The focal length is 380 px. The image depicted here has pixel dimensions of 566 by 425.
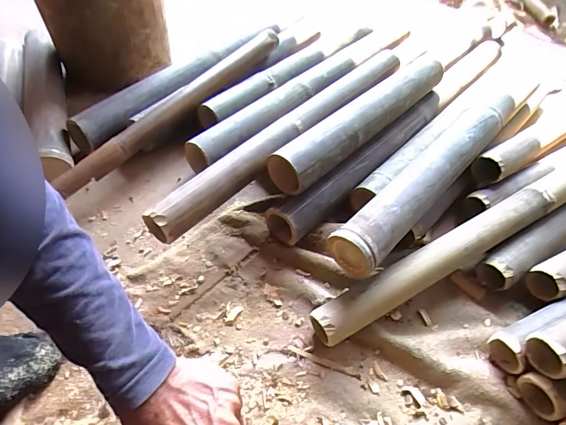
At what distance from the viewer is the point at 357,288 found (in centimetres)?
54.5

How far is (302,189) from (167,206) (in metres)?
0.209

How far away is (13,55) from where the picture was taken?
87.9 centimetres

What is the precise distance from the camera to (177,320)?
54.9 centimetres

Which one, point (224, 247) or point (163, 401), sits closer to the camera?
point (163, 401)

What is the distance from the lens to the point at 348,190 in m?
0.656

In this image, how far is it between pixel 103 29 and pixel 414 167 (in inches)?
26.44

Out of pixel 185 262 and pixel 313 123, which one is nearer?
pixel 185 262

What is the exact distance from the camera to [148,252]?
0.625m

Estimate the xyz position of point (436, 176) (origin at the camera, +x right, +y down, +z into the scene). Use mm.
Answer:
(241, -57, 597)

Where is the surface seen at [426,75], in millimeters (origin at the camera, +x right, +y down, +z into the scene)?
(294, -281, 782)

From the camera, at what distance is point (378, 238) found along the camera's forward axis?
0.516m

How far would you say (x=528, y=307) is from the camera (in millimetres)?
585

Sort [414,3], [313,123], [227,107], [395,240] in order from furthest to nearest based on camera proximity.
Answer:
[414,3] > [227,107] > [313,123] > [395,240]

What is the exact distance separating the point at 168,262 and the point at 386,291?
0.339 m

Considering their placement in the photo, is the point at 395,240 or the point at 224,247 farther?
the point at 224,247

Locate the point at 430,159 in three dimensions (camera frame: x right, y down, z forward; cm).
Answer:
(24.9, -8.9, 64.2)

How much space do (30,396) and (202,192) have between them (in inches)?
13.24

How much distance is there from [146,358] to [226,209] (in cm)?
38.7

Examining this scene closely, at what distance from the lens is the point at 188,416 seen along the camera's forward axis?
312mm

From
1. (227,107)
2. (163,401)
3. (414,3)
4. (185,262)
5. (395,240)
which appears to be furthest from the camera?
(414,3)

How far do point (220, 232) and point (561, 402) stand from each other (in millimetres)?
514

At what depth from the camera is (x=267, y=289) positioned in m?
0.587
